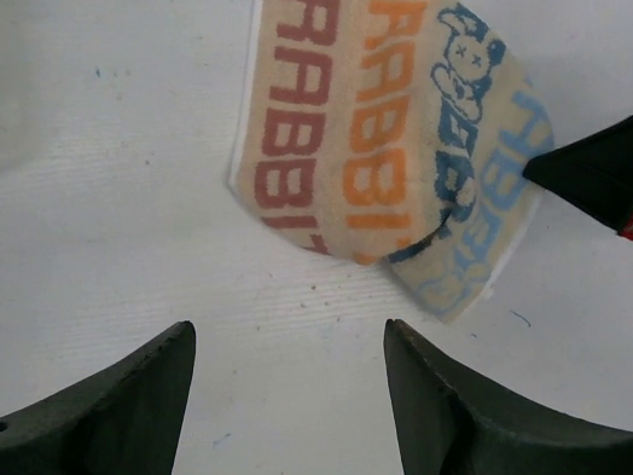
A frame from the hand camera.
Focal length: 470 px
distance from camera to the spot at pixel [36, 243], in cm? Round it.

31 centimetres

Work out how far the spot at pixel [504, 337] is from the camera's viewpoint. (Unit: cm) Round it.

39 centimetres

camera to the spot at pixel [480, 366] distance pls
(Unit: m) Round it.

0.39 metres

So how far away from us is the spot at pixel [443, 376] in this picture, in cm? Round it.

10 centimetres

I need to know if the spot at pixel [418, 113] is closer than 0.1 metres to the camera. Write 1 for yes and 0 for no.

0

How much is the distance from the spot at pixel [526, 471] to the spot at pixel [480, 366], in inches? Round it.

14 inches

